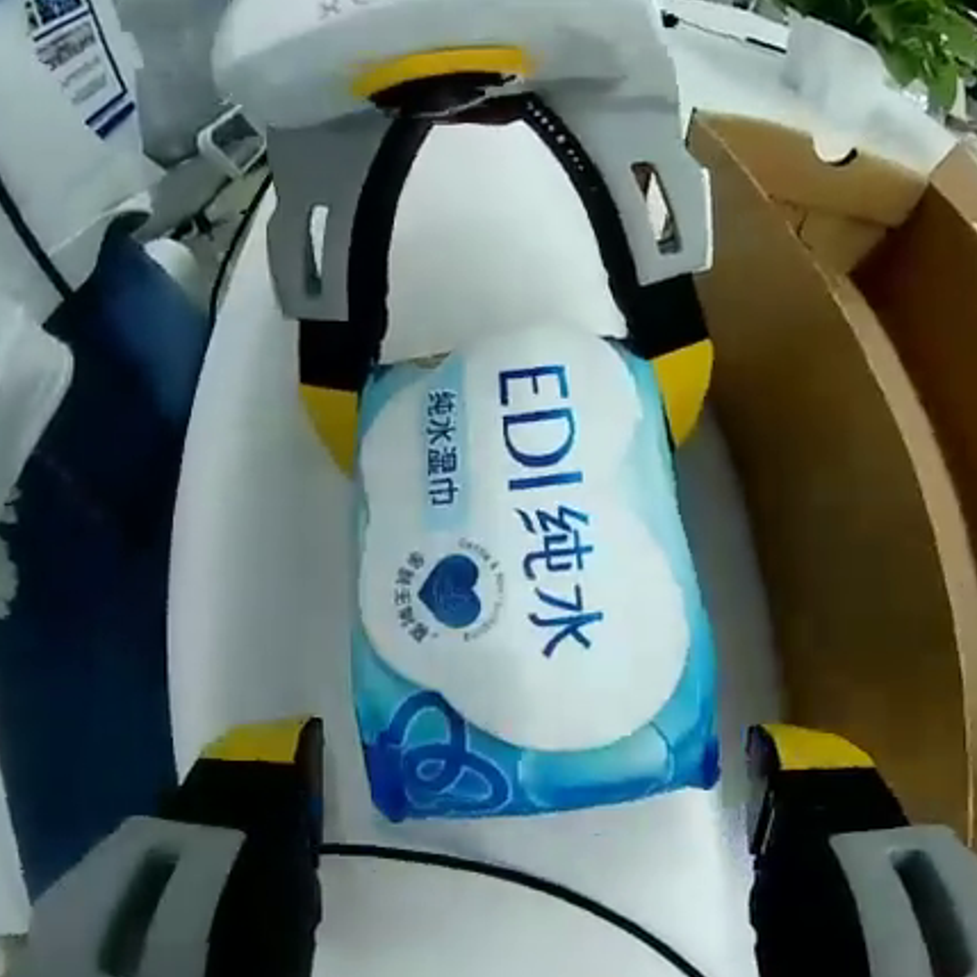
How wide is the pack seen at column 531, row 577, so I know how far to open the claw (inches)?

The pack seen at column 531, row 577: about 3.1 in.

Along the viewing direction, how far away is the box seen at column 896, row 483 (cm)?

About 8.4 cm.

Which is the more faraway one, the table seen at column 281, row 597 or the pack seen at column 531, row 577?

The table is the more distant one.

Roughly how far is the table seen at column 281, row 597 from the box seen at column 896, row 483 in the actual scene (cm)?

Approximately 20.0 cm.

